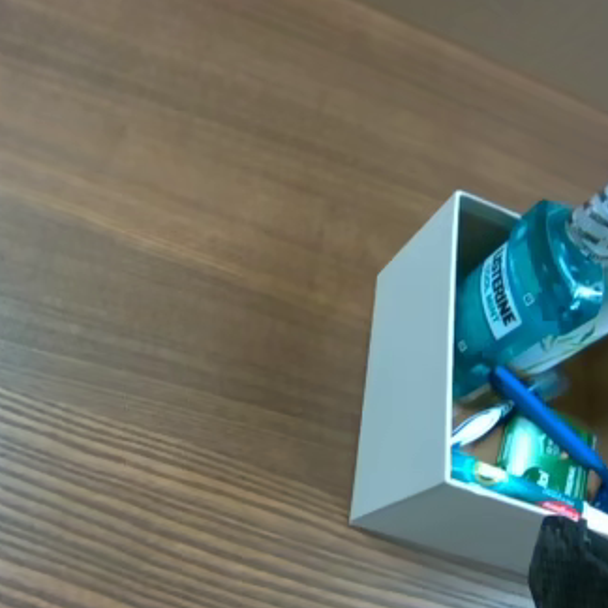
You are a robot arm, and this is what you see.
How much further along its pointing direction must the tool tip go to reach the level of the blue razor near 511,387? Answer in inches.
10.4 in.
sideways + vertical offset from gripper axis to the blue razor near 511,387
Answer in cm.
17.2 cm right, 13.2 cm down.
